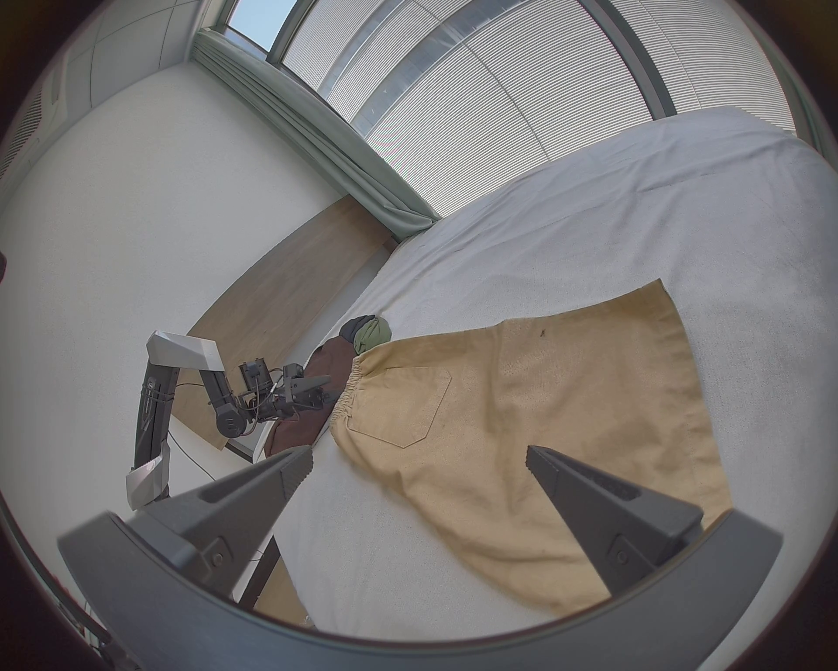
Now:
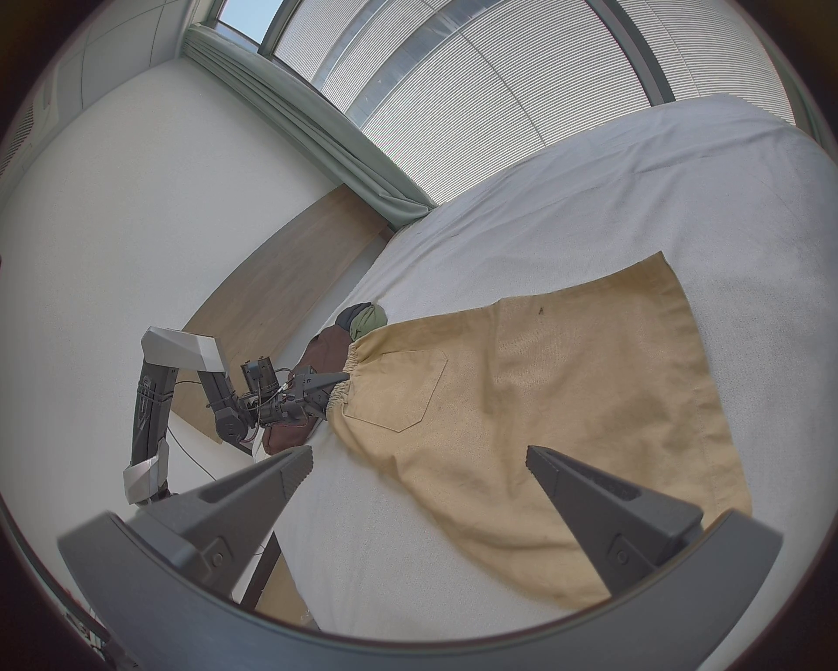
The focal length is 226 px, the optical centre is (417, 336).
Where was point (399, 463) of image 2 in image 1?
[404, 479]
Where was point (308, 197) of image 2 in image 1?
[313, 206]
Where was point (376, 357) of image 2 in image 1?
[380, 372]
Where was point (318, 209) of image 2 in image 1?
[323, 219]
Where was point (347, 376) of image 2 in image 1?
[349, 388]
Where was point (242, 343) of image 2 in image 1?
[245, 350]
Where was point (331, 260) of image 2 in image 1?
[334, 270]
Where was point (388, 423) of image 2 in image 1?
[393, 438]
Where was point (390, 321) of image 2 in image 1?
[395, 336]
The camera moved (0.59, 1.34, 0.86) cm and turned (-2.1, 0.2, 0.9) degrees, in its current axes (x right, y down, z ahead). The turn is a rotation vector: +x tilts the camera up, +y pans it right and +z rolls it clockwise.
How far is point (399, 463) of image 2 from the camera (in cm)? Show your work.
In image 1: (404, 479)
Lens distortion: too large to triangulate
Depth: about 20.2 cm
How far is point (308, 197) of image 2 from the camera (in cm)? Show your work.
In image 1: (313, 206)
Lens distortion: too large to triangulate
Depth: about 108.2 cm
